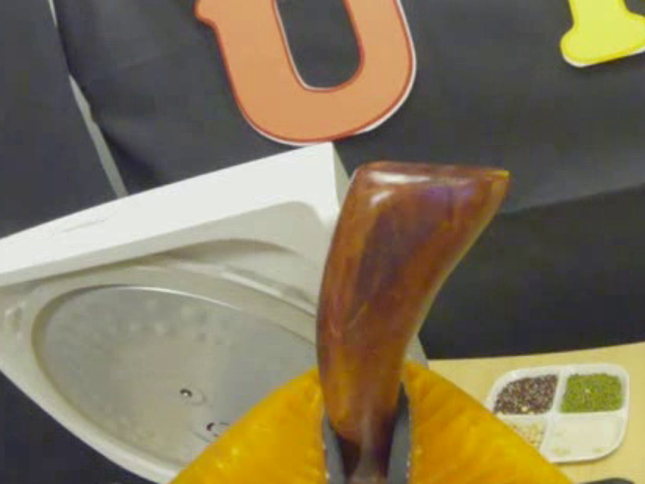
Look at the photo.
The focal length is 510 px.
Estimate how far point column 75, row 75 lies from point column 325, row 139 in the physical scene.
Point column 325, row 139 and point column 75, row 75 are 45.3 cm apart.
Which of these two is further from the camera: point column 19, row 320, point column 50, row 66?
Of point column 19, row 320 and point column 50, row 66, the one farther from the camera is point column 50, row 66.
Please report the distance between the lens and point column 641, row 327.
From the lens, point column 641, row 327 is about 57.5 cm away.
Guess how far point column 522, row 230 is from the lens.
The z-distance from the camera to point column 522, row 230 is 59.1 cm.
